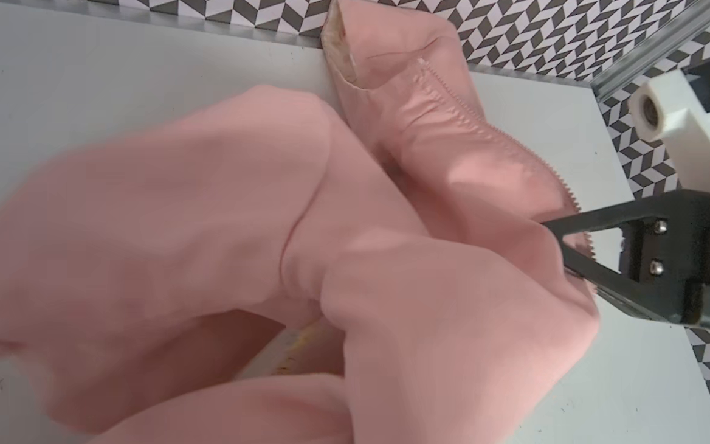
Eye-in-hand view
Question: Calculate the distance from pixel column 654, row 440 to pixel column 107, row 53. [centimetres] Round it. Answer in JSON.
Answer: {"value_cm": 73}

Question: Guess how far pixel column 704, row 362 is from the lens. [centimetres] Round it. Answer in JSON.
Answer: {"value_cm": 62}

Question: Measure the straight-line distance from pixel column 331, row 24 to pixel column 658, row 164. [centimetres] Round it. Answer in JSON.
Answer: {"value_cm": 57}

